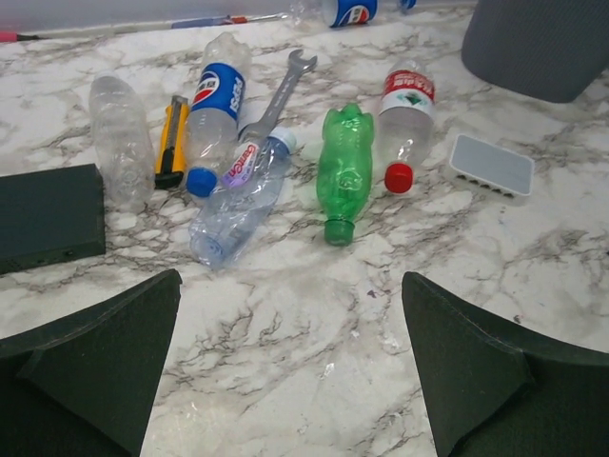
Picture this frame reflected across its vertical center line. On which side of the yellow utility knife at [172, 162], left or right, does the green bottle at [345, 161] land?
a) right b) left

b)

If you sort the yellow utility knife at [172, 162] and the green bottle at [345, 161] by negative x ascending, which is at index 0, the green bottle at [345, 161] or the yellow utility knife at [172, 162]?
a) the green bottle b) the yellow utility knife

a)

